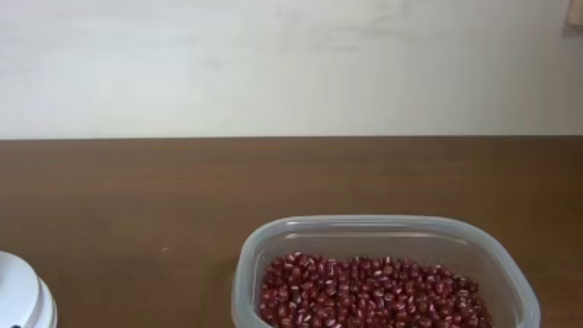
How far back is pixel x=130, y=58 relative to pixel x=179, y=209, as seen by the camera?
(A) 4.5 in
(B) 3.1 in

(A)

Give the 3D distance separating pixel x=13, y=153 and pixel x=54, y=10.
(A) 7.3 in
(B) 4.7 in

(A)

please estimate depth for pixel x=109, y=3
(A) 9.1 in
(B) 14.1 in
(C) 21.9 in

(C)

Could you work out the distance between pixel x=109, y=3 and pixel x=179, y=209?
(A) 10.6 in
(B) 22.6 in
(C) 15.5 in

(A)

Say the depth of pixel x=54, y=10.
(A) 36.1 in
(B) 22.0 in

(B)

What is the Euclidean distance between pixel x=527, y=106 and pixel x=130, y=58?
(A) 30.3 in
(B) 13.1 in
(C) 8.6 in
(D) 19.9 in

(D)

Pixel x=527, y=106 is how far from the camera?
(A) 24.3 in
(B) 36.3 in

(A)

